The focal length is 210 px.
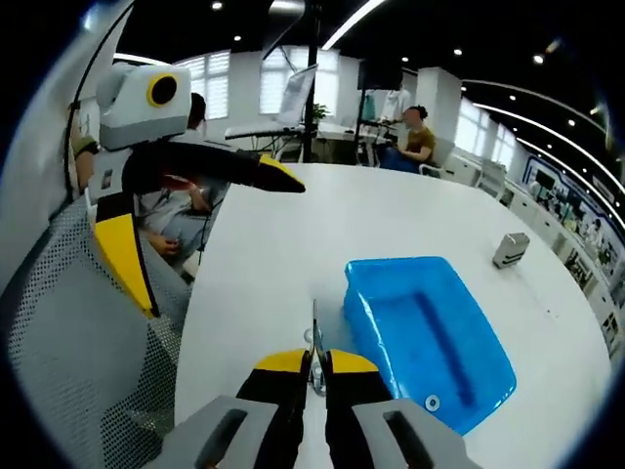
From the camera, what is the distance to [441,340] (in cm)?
17.0

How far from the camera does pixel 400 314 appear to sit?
0.652 feet

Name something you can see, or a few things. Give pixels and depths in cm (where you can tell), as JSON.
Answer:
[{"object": "container", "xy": [387, 283], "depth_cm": 20.0}, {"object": "mesh chair", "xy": [89, 332]}]

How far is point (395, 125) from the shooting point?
6.011ft

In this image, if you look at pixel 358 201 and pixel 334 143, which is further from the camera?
pixel 334 143

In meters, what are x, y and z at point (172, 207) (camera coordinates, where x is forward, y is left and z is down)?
(0.693, 0.592, -0.171)

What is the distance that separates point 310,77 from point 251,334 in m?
0.735

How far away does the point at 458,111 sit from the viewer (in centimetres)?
245.8

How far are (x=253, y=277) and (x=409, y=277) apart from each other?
6.83 inches

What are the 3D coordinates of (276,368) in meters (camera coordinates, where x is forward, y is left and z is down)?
(0.076, 0.016, 0.051)

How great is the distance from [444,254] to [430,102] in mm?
3787

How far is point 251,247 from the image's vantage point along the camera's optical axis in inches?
10.66

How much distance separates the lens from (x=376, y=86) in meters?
1.307

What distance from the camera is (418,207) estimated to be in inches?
17.19

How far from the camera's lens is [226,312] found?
187mm

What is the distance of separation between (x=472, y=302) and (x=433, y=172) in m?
1.994

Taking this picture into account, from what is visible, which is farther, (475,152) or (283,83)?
(475,152)

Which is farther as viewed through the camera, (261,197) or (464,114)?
(464,114)
